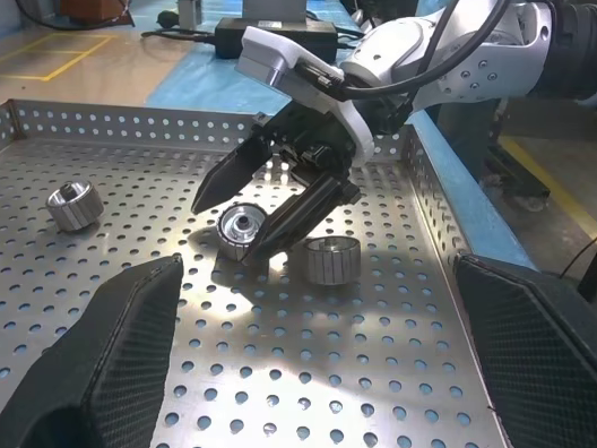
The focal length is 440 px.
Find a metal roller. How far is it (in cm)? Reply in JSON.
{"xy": [331, 257], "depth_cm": 25.6}
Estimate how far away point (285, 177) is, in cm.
38.6
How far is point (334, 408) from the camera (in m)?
0.203
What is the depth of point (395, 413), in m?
0.200
